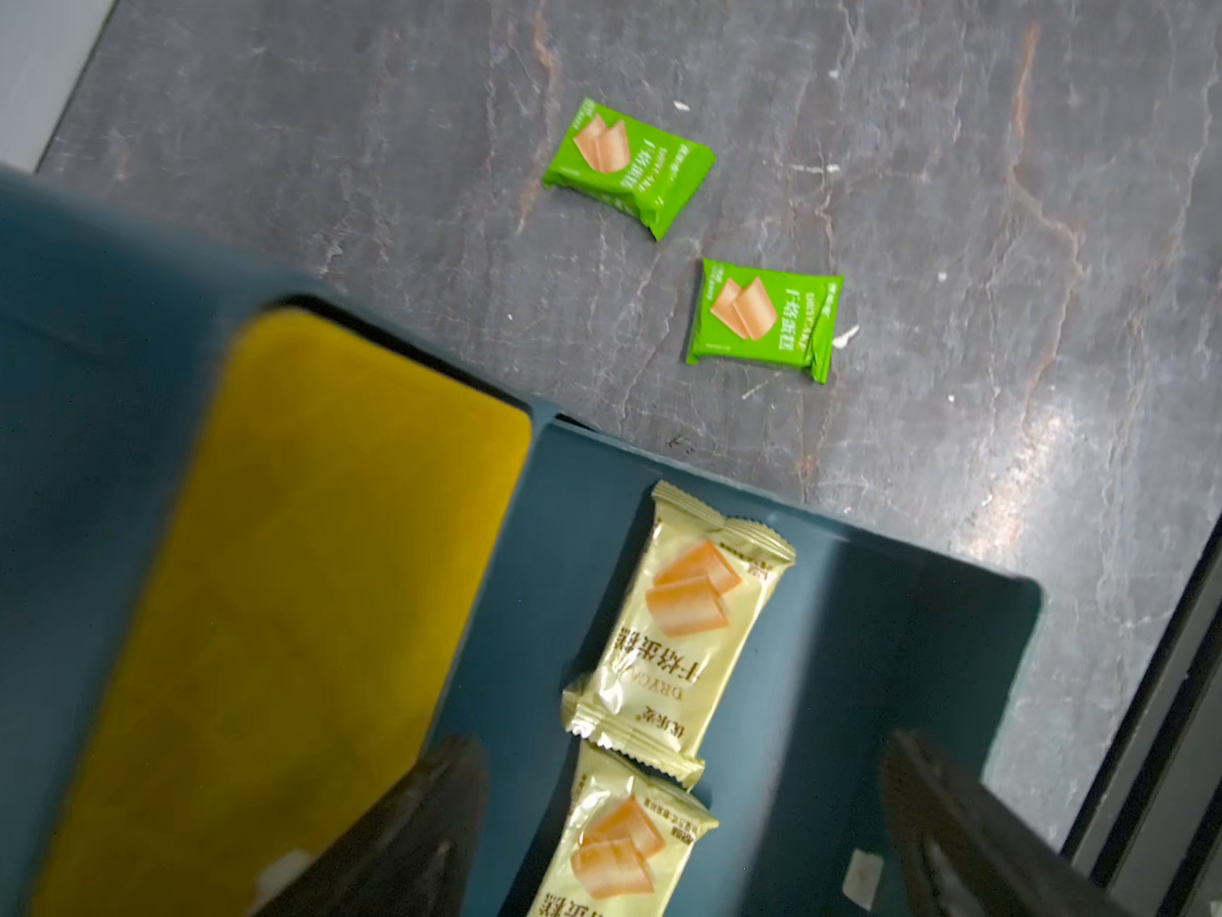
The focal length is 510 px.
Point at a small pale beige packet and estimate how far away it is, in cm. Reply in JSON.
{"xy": [634, 823], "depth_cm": 17.0}
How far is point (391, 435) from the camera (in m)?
0.074
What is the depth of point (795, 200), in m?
0.270
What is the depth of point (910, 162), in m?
0.264
